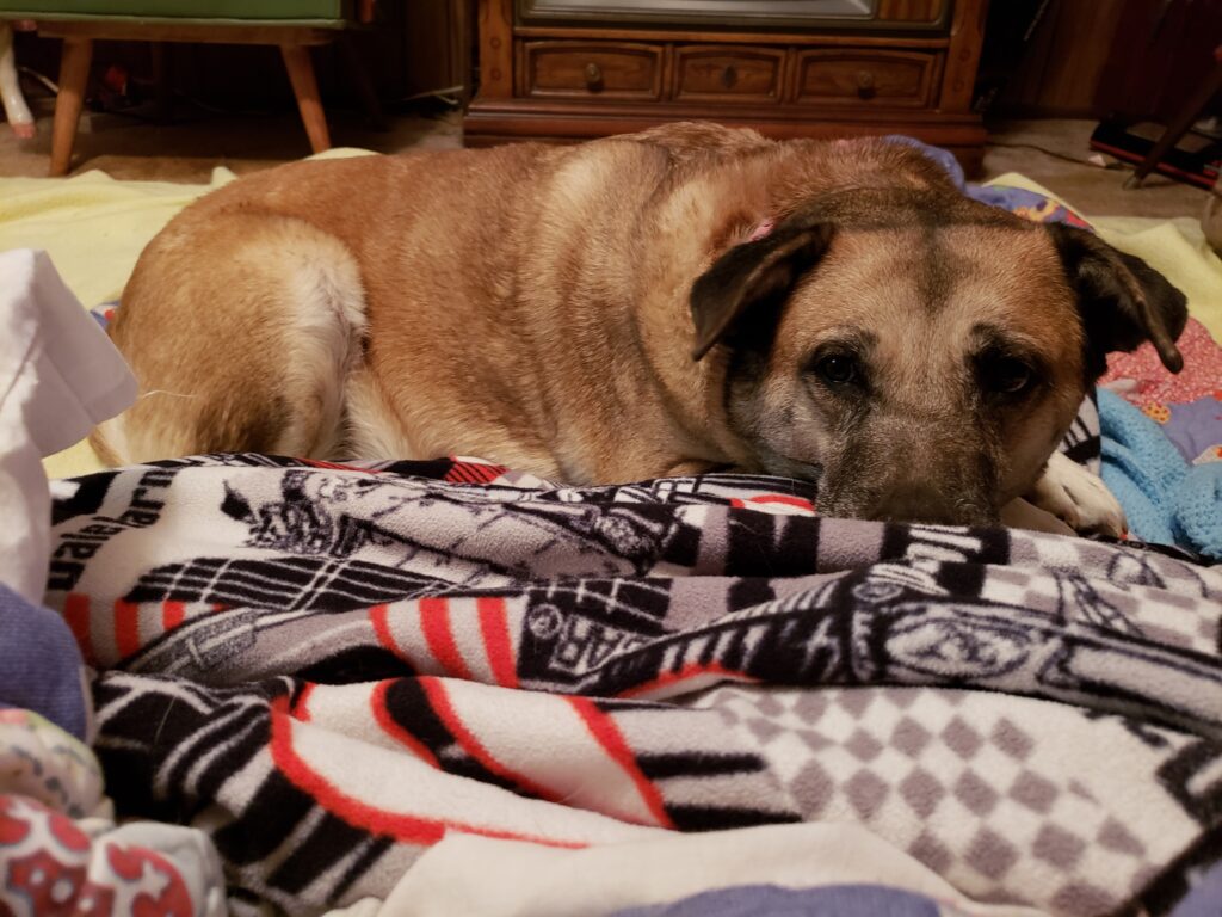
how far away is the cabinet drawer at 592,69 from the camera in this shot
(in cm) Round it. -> 182 centimetres
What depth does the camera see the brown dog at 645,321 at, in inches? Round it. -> 37 inches
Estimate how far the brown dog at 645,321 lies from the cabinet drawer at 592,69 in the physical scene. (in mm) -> 981 millimetres
